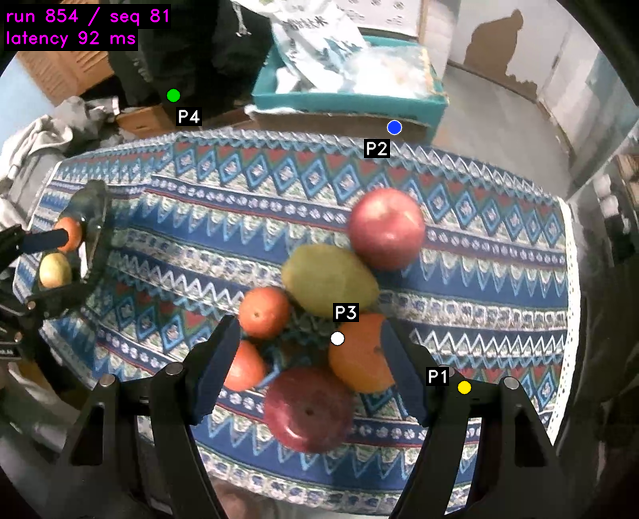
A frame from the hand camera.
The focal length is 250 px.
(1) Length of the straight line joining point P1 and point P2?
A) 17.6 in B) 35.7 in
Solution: A
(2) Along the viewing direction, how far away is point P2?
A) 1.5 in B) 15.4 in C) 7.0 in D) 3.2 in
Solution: B
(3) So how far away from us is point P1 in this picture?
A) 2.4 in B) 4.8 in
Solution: A
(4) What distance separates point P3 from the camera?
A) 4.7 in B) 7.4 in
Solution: B
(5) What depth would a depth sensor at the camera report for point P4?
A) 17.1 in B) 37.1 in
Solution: A
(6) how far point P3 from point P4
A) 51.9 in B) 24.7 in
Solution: B
